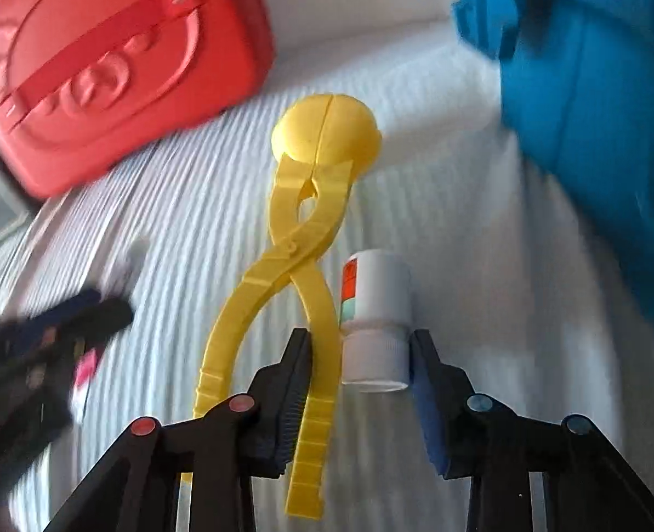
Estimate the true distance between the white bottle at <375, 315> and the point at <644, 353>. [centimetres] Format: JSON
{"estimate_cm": 11.3}
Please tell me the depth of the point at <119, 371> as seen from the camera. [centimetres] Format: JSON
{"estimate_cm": 14.0}
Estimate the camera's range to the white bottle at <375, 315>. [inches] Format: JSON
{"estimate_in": 4.3}
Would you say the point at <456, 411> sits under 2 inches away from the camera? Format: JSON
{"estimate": false}
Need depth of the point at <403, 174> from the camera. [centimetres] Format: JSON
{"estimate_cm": 16.7}
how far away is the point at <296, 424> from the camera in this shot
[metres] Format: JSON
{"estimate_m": 0.086}
